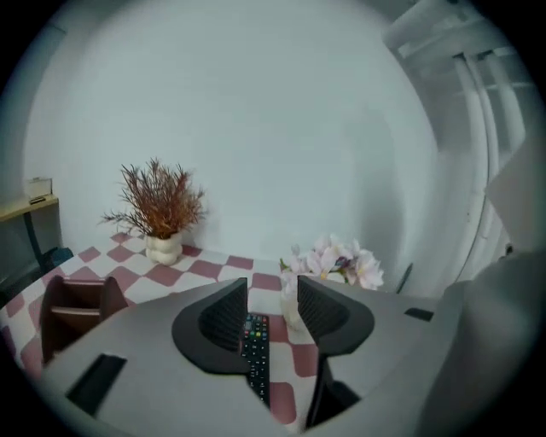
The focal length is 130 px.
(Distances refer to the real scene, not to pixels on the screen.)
I want to know how far the spot at (304, 245) is from the spot at (383, 236). Round it. As the crow flies, the spot at (304, 245) to the spot at (383, 236) is 38 centimeters.
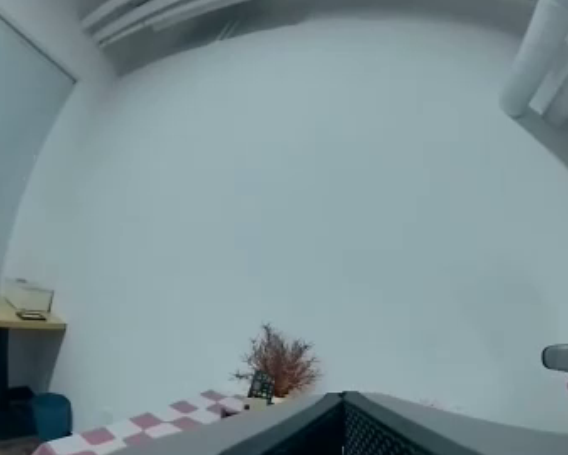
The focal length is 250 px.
I want to know how far the spot at (326, 154) is from the spot at (557, 280). Round it. As the crow flies, the spot at (326, 154) to the spot at (557, 280) is 94 centimeters.
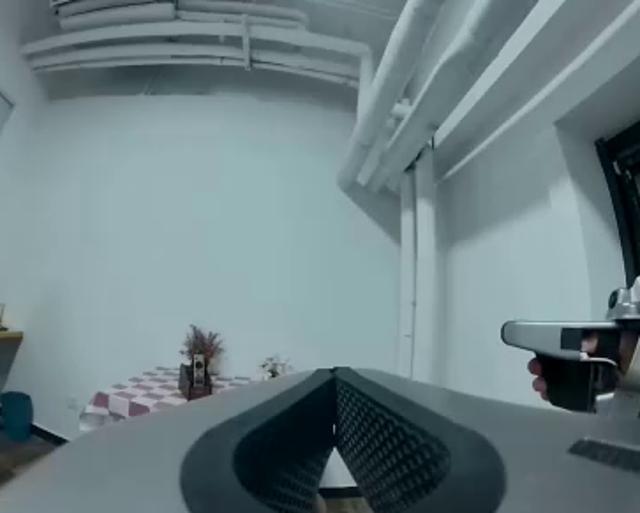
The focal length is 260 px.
I want to know how far the spot at (462, 60) is from the spot at (344, 55). Round it. As the crow flies, the spot at (462, 60) to the spot at (344, 55) is 115 centimeters.
